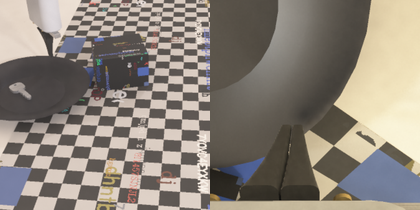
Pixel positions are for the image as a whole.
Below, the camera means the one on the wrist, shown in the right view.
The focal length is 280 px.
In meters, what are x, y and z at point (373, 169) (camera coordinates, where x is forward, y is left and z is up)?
(0.160, -0.034, -0.037)

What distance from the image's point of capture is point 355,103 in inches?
5.49

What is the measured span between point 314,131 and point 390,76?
48mm

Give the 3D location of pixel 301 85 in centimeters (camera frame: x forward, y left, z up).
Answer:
(12.1, 0.6, 0.8)

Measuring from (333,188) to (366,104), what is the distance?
6.0 cm

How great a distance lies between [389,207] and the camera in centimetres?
6.7

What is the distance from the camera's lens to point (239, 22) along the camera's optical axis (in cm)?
11.7

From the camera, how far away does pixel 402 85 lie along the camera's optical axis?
134 millimetres

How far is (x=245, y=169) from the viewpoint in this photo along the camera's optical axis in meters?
0.16

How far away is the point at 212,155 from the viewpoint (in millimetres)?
137

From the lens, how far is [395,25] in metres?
0.12

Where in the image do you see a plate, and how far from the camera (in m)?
[250, 64], 0.127 m

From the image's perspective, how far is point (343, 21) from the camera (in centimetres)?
10.4
